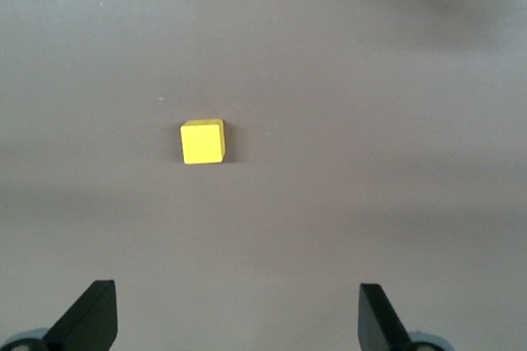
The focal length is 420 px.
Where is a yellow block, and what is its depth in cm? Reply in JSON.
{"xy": [203, 141], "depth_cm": 52.6}
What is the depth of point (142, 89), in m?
0.564
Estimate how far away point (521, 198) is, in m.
0.581
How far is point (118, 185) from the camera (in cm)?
59.5
